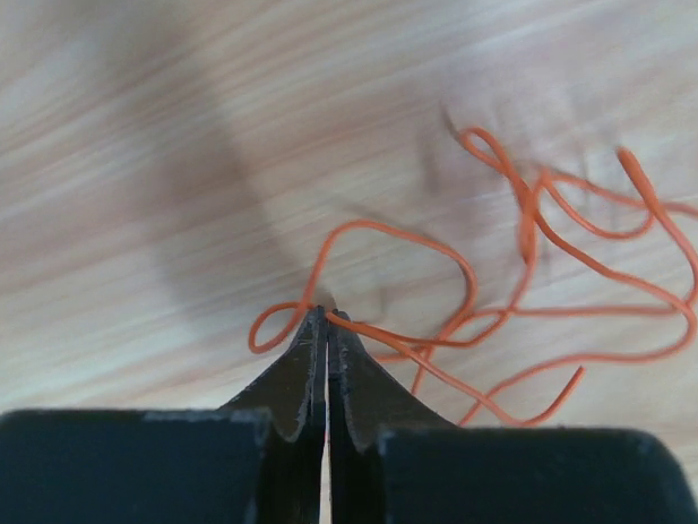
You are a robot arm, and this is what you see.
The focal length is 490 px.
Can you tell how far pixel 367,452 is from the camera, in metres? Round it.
Approximately 0.04 metres.

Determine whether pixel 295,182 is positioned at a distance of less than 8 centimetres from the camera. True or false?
False.

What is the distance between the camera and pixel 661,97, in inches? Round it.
Approximately 5 inches.

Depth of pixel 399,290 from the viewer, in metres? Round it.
Approximately 0.15 metres.

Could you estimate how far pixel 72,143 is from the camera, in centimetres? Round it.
Approximately 12 centimetres.

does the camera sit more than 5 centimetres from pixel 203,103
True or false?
True.

